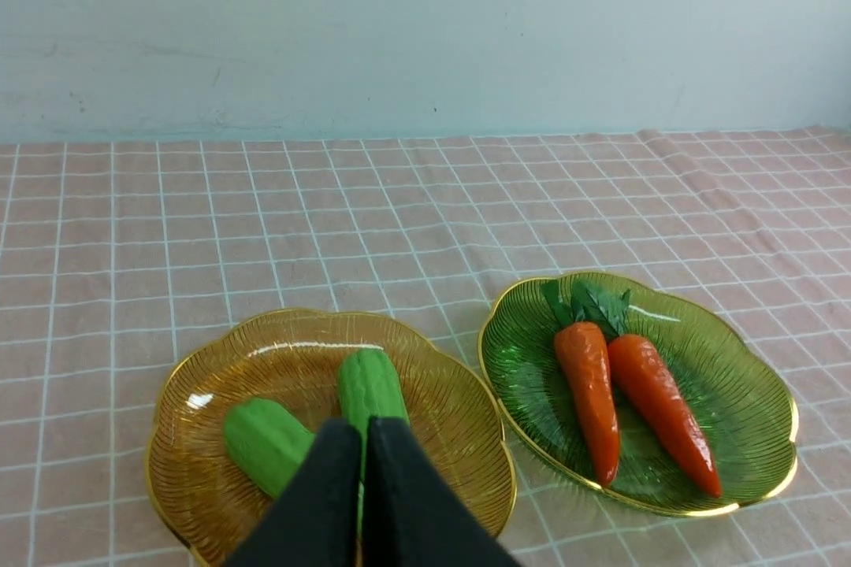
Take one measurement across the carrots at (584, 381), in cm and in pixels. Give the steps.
Real size ≈ 3.1 cm
Edges: (570, 385), (610, 376)
Size in pixels = √((610 - 570)² + (385 - 376)²) = 41 px
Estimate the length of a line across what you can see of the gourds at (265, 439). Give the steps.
Real size ≈ 4.9 cm
Edges: (240, 468), (290, 412)
Size in pixels = √((290 - 240)² + (468 - 412)²) = 75 px
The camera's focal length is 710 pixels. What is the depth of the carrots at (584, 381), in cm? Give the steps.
Depth = focal length · real size / size in pixels = 710 · 3.1 / 41 = 53.7 cm
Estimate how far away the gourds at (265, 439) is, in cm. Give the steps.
Depth = focal length · real size / size in pixels = 710 · 4.9 / 75 = 46.4 cm
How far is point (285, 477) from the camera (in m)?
0.453
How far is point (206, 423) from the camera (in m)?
0.512
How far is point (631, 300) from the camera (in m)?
0.648
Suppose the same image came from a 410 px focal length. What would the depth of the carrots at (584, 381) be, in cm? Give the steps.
Depth = focal length · real size / size in pixels = 410 · 3.1 / 41 = 31.0 cm
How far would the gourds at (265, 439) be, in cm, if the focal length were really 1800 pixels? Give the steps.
Depth = focal length · real size / size in pixels = 1800 · 4.9 / 75 = 117.6 cm
